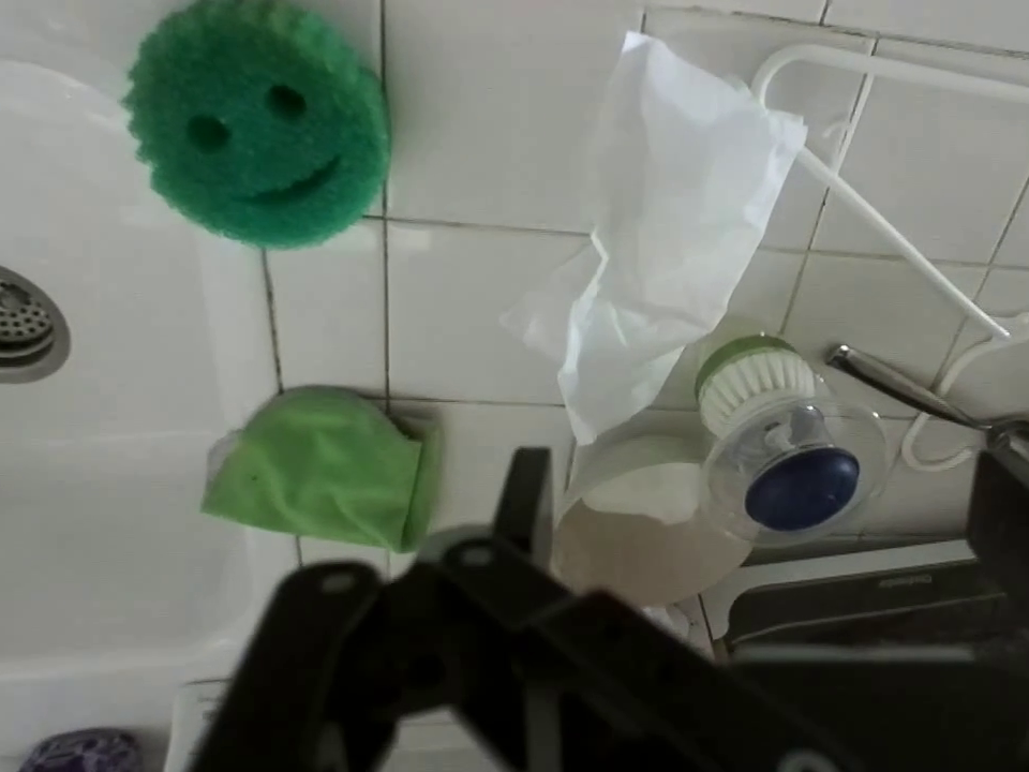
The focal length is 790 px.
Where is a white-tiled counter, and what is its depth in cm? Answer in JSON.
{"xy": [475, 312], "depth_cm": 42.5}
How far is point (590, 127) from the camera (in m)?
0.372
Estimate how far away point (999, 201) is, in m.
0.427
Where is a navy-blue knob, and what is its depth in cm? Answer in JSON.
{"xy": [802, 489], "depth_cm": 37.3}
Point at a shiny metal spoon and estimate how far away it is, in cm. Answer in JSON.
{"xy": [909, 390], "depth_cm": 49.0}
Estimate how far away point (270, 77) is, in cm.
30.4
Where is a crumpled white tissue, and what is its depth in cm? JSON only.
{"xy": [668, 237], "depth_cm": 39.1}
